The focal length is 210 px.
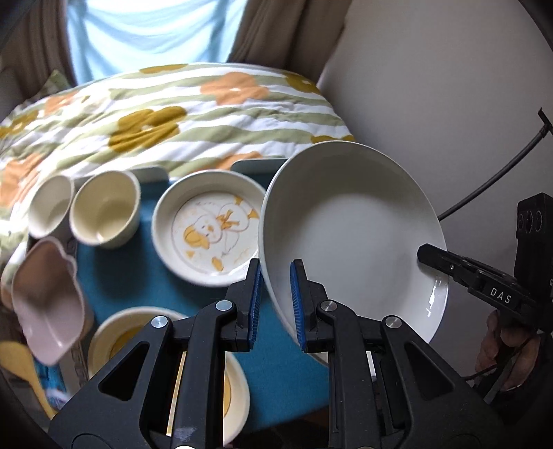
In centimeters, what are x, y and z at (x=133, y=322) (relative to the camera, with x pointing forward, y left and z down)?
(18.8, 17.5, 13.5)

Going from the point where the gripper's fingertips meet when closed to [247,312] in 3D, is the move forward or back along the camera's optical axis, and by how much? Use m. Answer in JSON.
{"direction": "back", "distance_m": 0.056}

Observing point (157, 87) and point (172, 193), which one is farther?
point (157, 87)

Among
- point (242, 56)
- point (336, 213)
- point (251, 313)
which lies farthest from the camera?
point (242, 56)

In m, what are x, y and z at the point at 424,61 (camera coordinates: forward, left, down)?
(0.510, -0.575, -0.587)

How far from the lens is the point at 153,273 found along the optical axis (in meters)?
0.249

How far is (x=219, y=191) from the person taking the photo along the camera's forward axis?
33.5 centimetres

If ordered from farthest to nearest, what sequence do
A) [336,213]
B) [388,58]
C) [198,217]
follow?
1. [388,58]
2. [198,217]
3. [336,213]

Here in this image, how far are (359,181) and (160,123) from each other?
0.749 m

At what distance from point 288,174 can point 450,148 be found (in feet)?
2.396

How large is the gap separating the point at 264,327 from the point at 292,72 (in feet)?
4.294

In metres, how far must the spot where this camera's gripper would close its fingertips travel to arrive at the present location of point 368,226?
0.083

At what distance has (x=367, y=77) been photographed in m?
0.818

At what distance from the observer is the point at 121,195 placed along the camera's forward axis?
0.858 feet

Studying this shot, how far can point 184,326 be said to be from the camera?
6.8cm

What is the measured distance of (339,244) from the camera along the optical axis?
0.148 metres

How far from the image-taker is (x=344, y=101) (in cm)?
100.8

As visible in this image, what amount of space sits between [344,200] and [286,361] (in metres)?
0.215

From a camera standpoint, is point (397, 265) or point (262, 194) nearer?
point (397, 265)

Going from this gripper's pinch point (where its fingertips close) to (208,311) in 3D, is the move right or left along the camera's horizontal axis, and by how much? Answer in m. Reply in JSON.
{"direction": "left", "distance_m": 0.026}

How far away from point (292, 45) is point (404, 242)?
4.413 ft

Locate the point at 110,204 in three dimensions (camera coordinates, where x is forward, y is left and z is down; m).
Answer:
(0.255, 0.260, -0.011)

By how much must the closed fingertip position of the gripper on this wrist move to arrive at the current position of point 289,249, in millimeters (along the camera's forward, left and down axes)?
(3, -9, -11)

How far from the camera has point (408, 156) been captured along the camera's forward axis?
27.65 inches

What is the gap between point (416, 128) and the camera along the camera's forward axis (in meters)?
0.642

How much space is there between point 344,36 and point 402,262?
4.325 feet
